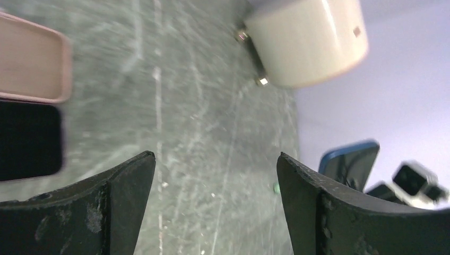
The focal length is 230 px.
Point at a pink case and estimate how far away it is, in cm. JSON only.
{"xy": [35, 47], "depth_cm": 22.3}
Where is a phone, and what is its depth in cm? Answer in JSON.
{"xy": [30, 120], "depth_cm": 21.2}
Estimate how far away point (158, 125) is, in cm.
33.8
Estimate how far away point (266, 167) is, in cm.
59.5
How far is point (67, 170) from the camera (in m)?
0.24
